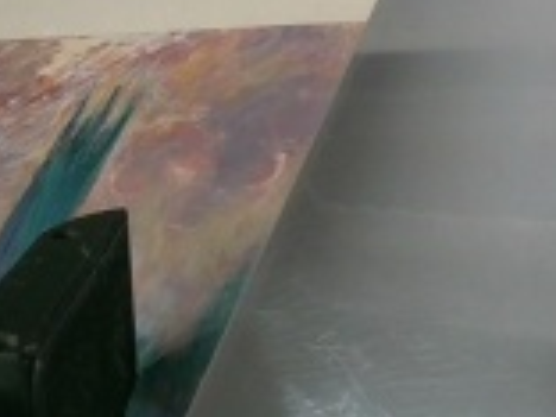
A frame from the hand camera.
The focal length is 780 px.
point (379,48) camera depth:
14.5 cm.
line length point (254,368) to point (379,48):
7.4 cm.
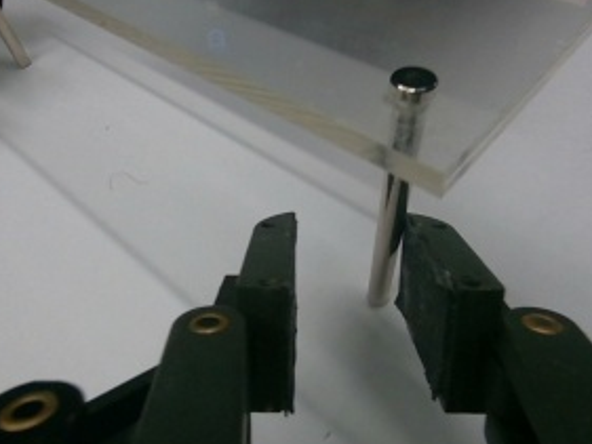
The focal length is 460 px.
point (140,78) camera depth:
20.8 cm.
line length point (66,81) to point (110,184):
7.7 cm.
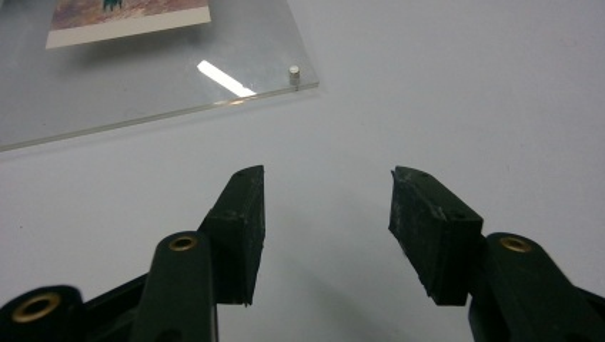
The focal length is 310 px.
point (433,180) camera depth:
8.7 cm.
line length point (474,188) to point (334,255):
8.7 cm.
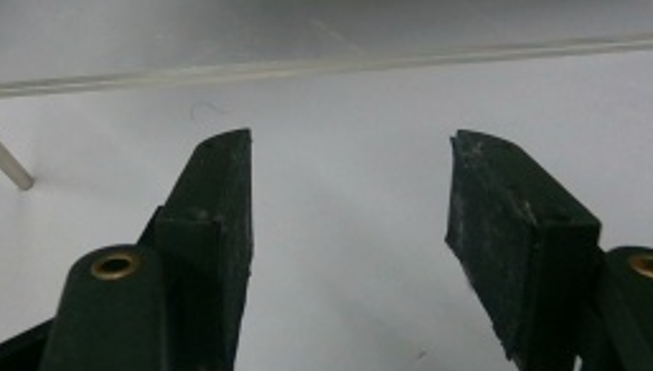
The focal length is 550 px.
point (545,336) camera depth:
7.6 cm.
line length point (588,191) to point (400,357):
6.9 cm.
